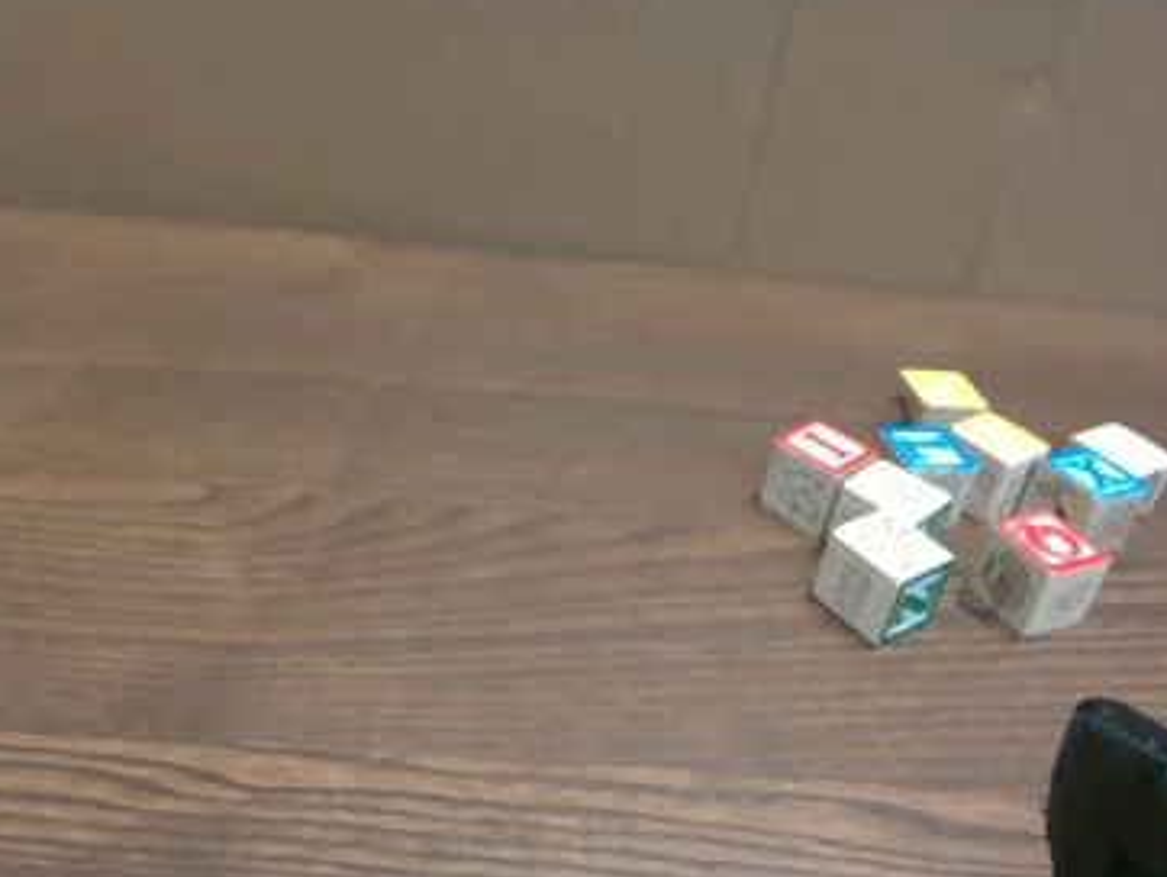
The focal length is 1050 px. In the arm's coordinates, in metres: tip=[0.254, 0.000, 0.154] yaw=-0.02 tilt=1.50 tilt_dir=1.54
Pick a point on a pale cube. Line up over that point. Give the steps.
Pale cube: at (1039, 572)
Going straight down, the gripper lands: below the image
Offset right in the image ≈ 0.207 m
Offset up in the image ≈ 0.215 m
Image right, in the arm's axes = (cos(yaw), sin(yaw)) = (cos(-0.02), sin(-0.02)) = (1.000, -0.020)
Image up, in the arm's axes = (-sin(yaw), cos(yaw)) = (0.020, 1.000)
Move = offset right * image right + offset up * image up = 0.207 * (1.000, -0.020) + 0.215 * (0.020, 1.000) = (0.211, 0.211) m
Goal = tip + move = (0.254, 0.000) + (0.211, 0.211) = (0.465, 0.211) m
Distance to move = sqrt(0.211^2 + 0.211^2) = 0.298 m
Lined up before the move (within 0.02 m)? 0.298 >= 0.02, so no
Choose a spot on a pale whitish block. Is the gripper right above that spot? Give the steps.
Pale whitish block: at (881, 578)
Going straight down, the gripper lands: below the image
Offset right in the image ≈ 0.147 m
Offset up in the image ≈ 0.205 m
Image right, in the arm's axes = (cos(yaw), sin(yaw)) = (cos(-0.02), sin(-0.02)) = (1.000, -0.020)
Image up, in the arm's axes = (-sin(yaw), cos(yaw)) = (0.020, 1.000)
Move = offset right * image right + offset up * image up = 0.147 * (1.000, -0.020) + 0.205 * (0.020, 1.000) = (0.151, 0.202) m
Goal = tip + move = (0.254, 0.000) + (0.151, 0.202) = (0.405, 0.202) m
Distance to move = sqrt(0.151^2 + 0.202^2) = 0.252 m
Lined up (within 0.02 m)? 0.252 >= 0.02, so no
